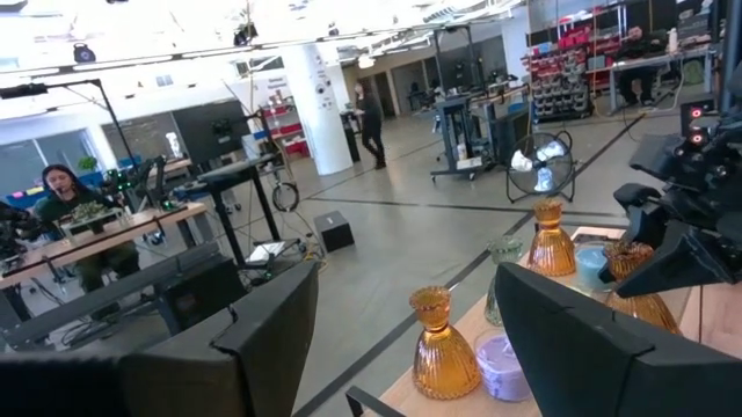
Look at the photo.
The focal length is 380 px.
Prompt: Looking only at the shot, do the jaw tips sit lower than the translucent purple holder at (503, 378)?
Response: No.

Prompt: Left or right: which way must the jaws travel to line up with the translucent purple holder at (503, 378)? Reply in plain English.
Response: Right, as far as I can tell.

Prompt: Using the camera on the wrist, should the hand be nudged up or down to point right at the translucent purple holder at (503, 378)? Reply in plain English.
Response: Shift down.

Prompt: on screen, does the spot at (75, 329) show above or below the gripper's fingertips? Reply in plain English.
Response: In the image, the spot at (75, 329) is below the gripper's fingertips.

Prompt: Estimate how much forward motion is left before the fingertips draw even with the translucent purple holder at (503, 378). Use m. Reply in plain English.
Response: Close to 0.147 m.

